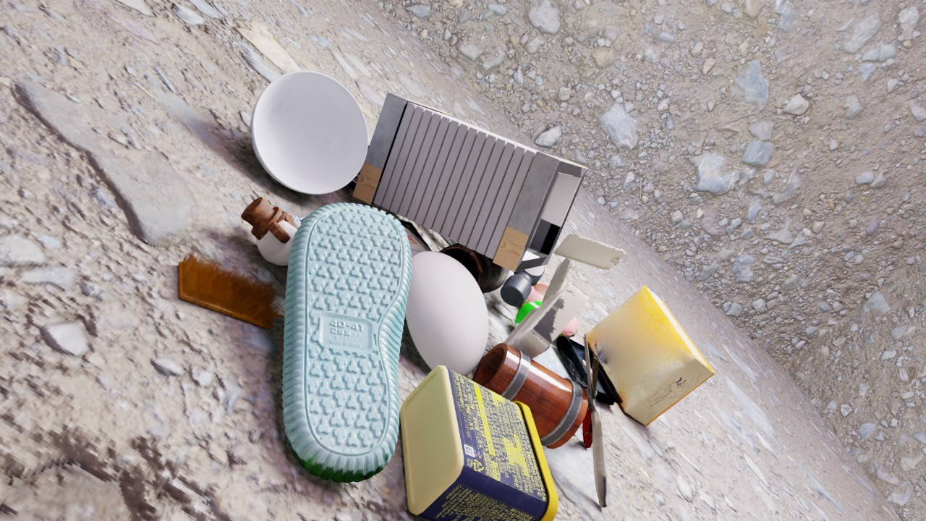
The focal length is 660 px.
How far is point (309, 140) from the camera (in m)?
0.770
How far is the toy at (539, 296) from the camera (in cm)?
108.7
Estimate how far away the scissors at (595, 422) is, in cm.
77.7
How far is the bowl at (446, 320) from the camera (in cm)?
74.4
